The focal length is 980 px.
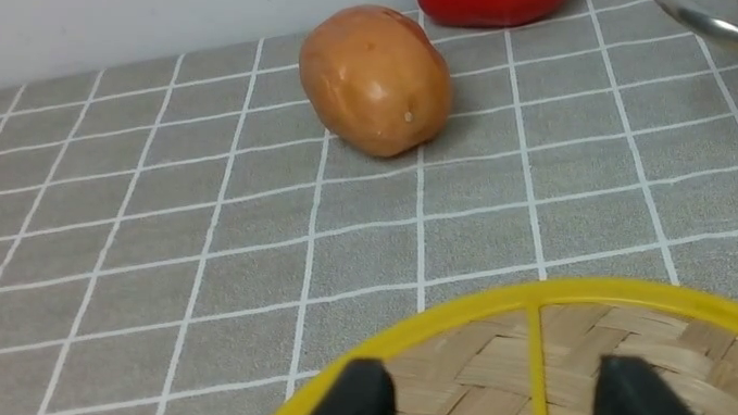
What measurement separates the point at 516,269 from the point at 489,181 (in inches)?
2.17

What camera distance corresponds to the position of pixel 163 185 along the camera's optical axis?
1.438 feet

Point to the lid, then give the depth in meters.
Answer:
[729,402], 0.266 meters

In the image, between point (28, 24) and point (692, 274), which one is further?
point (28, 24)

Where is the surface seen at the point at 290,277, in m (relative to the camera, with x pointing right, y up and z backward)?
(-0.029, -0.026, -0.371)

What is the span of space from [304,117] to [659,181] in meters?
0.170

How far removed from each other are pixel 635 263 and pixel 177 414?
0.529 ft

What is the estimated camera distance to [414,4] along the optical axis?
523 mm

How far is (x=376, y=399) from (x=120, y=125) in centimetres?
40.7

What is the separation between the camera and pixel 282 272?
1.229 ft

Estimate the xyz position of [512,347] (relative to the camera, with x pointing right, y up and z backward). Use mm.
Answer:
(45, -44, -305)

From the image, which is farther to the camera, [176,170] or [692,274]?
[176,170]

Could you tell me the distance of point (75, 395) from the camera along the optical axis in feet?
1.141

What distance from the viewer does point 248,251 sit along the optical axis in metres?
0.390

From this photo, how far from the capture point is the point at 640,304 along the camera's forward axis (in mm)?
304

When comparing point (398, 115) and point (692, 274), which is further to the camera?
point (398, 115)

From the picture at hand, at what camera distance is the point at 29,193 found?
45.6cm

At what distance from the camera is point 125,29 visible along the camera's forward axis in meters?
0.538
